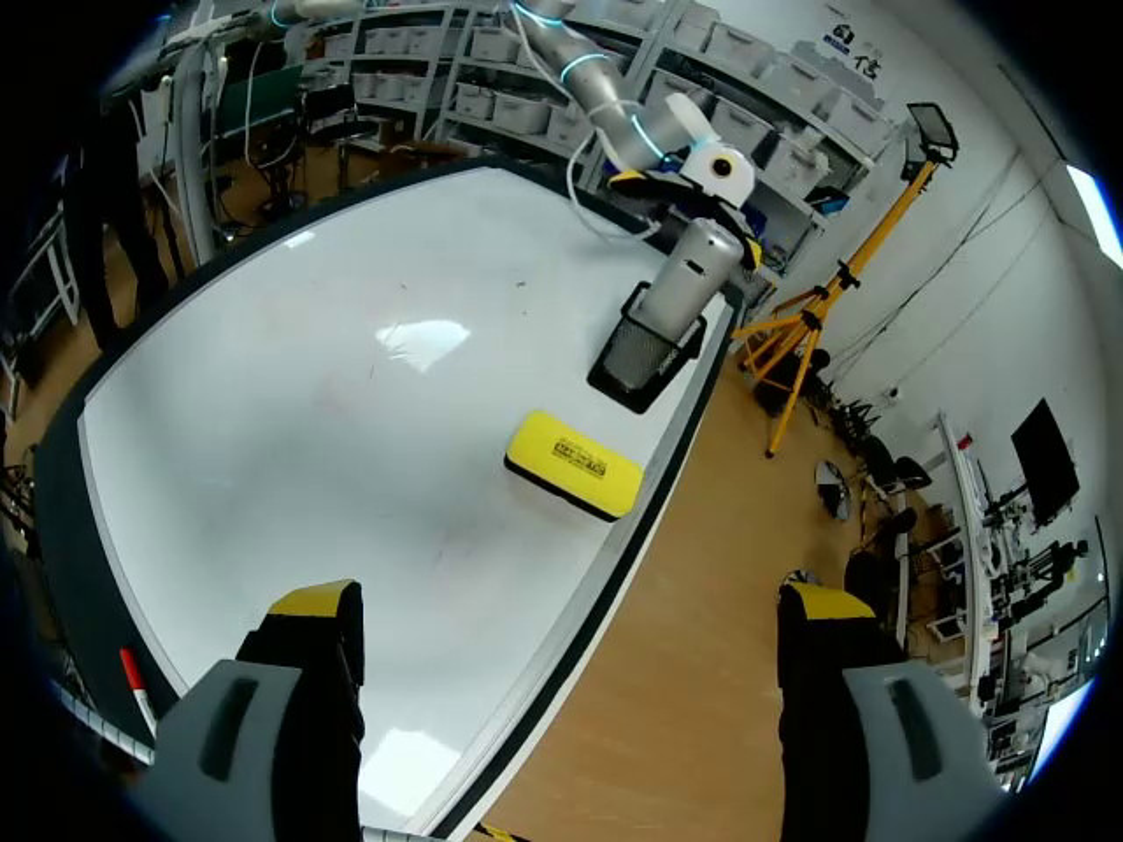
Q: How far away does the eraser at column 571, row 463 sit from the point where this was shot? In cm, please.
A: Close to 29.4 centimeters.
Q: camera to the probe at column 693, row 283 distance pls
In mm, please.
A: 280 millimeters from the camera.
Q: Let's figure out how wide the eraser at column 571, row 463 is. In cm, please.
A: About 5.5 centimeters.
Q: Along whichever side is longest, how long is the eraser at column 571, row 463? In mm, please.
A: Looks like 111 millimeters.
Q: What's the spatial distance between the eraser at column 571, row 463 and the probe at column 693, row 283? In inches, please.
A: 7.2 inches or so.
